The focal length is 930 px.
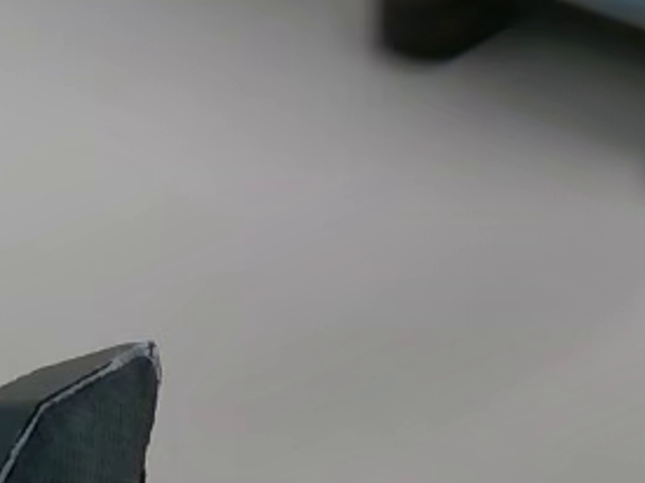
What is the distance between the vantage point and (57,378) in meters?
0.085

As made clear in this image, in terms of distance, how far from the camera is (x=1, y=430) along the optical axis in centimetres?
7.3

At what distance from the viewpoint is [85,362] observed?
92 millimetres

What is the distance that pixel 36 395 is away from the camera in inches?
3.10

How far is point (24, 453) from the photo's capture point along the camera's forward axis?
0.071m

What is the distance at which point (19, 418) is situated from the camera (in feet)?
0.243

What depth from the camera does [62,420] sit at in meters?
0.078
